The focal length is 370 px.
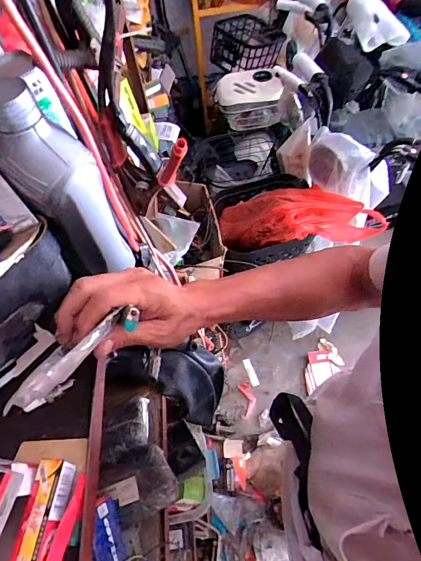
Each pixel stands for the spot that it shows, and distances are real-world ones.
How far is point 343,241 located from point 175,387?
26.53 inches

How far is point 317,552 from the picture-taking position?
1.590 feet

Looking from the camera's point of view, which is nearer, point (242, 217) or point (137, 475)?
point (137, 475)

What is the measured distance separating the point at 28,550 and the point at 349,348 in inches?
59.87

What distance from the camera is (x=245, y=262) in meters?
1.152

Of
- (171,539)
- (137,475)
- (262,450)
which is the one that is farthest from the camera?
(262,450)

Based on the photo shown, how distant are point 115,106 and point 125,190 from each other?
10.4 centimetres

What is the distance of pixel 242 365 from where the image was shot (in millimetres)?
1618

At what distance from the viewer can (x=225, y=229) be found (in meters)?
1.174

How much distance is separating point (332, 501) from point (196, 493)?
55.0 cm

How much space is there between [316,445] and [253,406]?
110.6 centimetres

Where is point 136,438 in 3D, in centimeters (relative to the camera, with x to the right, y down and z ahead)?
(-12.9, 27.6, 64.3)

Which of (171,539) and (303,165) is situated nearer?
(171,539)

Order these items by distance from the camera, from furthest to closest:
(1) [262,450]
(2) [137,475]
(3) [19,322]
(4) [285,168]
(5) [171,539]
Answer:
(1) [262,450] > (4) [285,168] > (5) [171,539] > (2) [137,475] > (3) [19,322]

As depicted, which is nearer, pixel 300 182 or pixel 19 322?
pixel 19 322

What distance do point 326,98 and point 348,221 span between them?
0.376m

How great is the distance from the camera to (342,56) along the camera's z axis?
1.126 meters

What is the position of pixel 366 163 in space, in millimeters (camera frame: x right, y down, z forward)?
(431, -324, 1016)

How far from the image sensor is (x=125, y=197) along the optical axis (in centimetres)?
44.4

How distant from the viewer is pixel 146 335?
0.344m

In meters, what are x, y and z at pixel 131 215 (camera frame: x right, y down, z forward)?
(-0.100, -0.083, 0.468)

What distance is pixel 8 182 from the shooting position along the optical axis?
344 millimetres

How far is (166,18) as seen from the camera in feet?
6.099
